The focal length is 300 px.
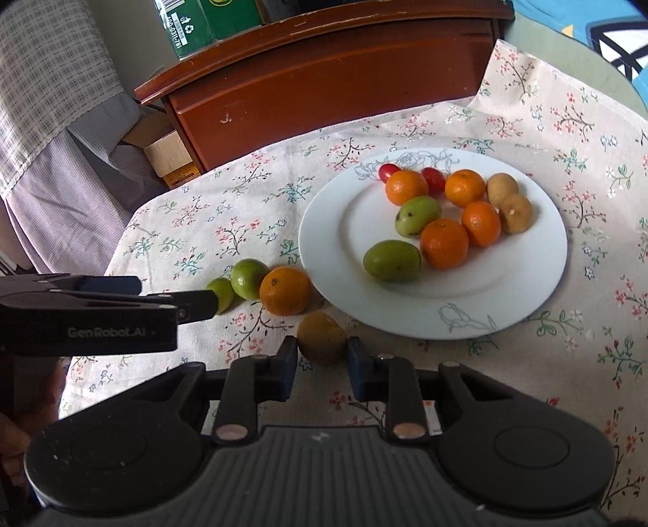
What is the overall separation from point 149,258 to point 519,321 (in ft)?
1.17

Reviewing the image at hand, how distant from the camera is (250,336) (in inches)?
7.94

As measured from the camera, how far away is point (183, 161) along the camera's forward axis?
49.6 centimetres

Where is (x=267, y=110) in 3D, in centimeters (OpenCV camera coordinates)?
(-6.6, -20.5, 33.8)

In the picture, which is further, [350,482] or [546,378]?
[546,378]

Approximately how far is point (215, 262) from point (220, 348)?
9.5 cm

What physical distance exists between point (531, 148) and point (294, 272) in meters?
0.28

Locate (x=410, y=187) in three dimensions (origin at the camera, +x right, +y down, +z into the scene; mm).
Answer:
(69, -64, 214)

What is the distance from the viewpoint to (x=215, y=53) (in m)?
0.26

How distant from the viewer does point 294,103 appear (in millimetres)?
334

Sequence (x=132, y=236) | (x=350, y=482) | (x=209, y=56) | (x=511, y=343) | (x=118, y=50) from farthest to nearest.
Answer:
(x=118, y=50)
(x=132, y=236)
(x=209, y=56)
(x=511, y=343)
(x=350, y=482)

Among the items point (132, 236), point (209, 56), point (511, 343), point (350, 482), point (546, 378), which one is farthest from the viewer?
point (132, 236)

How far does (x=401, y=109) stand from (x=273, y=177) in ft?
0.63

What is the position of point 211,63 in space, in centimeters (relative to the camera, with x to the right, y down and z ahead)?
(-12.5, -24.1, 27.1)

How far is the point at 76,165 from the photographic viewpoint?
38.5 centimetres

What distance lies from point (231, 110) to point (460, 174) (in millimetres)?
284

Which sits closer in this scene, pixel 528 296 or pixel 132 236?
pixel 528 296

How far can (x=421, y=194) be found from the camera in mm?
215

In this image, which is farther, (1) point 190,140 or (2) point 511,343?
(1) point 190,140

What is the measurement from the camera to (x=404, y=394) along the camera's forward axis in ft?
0.24

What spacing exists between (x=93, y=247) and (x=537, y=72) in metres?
0.79

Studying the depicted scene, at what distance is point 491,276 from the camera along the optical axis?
0.558 ft

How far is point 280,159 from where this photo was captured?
1.139 ft
